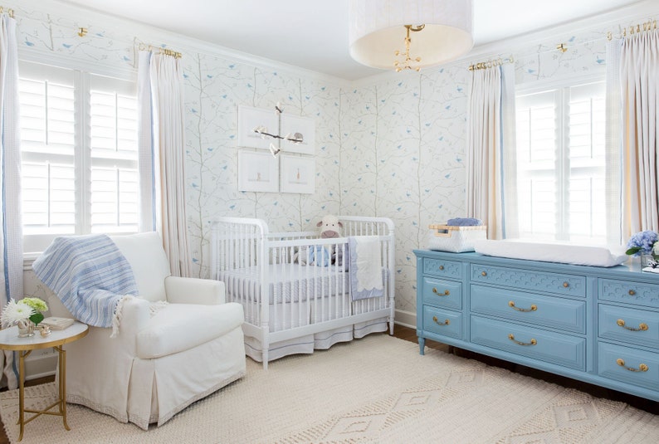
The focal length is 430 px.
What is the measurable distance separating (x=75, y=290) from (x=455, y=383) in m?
2.28

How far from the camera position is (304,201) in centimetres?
427

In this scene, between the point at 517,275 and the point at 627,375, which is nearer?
the point at 627,375

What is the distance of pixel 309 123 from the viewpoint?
4.27 metres

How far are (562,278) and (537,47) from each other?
5.88ft

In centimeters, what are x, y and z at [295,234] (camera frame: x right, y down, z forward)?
(-32, 12, 399)

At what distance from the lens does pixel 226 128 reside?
12.0 feet

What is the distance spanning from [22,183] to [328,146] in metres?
2.68

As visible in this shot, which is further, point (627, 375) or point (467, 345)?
point (467, 345)

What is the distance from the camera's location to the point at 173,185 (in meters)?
3.19

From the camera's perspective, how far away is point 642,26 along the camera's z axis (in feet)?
8.85

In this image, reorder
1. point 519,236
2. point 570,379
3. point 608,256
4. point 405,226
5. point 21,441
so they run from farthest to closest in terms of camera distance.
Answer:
1. point 405,226
2. point 519,236
3. point 570,379
4. point 608,256
5. point 21,441

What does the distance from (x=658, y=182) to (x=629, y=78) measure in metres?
0.68

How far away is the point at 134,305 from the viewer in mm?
2164

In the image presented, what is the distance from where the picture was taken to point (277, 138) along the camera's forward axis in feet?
13.1

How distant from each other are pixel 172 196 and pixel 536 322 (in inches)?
103

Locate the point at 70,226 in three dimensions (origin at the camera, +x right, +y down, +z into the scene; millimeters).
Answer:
(-1750, 34, 2900)

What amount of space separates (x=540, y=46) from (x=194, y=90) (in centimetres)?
269

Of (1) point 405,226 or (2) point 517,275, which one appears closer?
(2) point 517,275

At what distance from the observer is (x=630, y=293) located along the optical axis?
2.26m

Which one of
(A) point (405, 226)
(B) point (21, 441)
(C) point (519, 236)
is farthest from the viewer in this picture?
(A) point (405, 226)

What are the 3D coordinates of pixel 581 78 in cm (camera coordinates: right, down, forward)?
(176, -101, 300)

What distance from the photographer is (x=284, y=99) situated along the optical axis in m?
4.07
